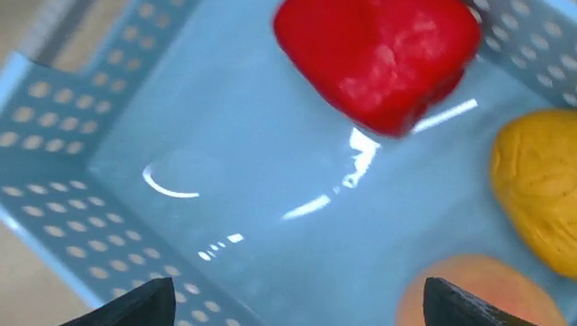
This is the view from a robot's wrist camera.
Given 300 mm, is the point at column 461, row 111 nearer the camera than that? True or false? true
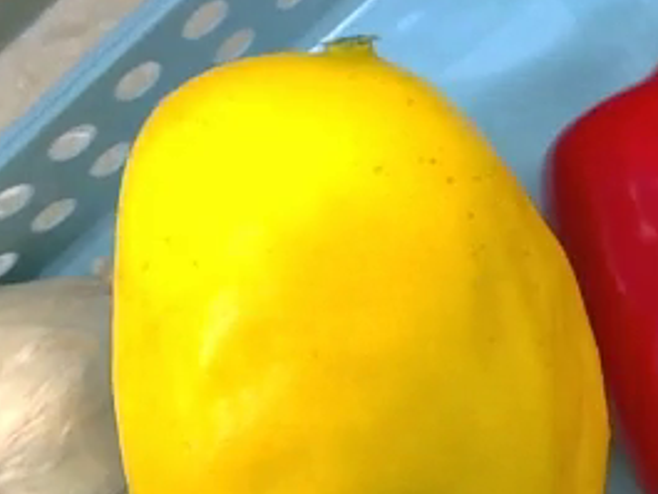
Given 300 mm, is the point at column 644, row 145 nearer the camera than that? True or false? true
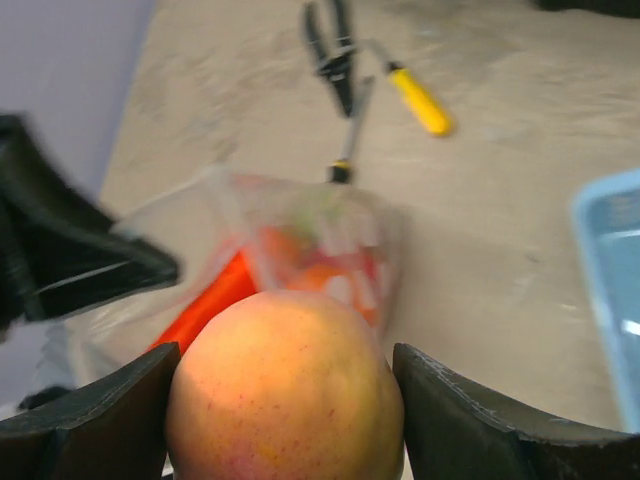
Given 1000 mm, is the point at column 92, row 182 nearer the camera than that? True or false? true
